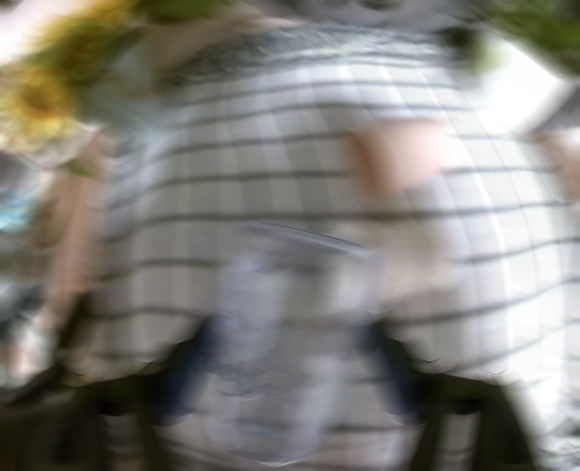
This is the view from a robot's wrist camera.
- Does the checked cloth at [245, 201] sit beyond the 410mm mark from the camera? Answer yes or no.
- no
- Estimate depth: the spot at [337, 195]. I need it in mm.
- The depth of the spot at [337, 195] is 252mm.
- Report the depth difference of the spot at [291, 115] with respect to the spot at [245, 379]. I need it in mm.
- The depth offset of the spot at [291, 115] relative to the spot at [245, 379] is 208mm.
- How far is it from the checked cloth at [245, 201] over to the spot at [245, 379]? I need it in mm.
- Taking depth into account, the checked cloth at [245, 201] and the spot at [245, 379] are 203mm apart.
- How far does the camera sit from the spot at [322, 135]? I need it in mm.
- The camera's distance to the spot at [322, 135] comes out to 280mm.
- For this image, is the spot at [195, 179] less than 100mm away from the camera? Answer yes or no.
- no
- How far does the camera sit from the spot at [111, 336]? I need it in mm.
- The z-distance from the camera to the spot at [111, 336] is 243mm.
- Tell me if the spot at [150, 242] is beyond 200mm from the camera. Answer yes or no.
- yes
